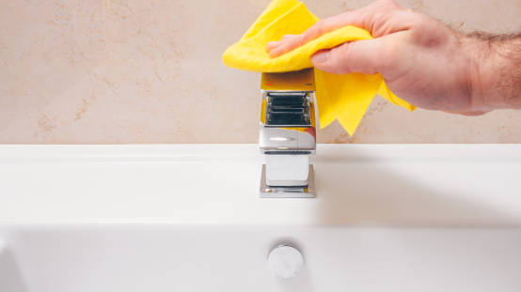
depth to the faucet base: 51 centimeters.
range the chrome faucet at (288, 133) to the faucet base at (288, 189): 7 centimeters.
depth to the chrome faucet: 47 centimeters.
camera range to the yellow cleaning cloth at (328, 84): 44 centimeters.
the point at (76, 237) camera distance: 48 centimeters.
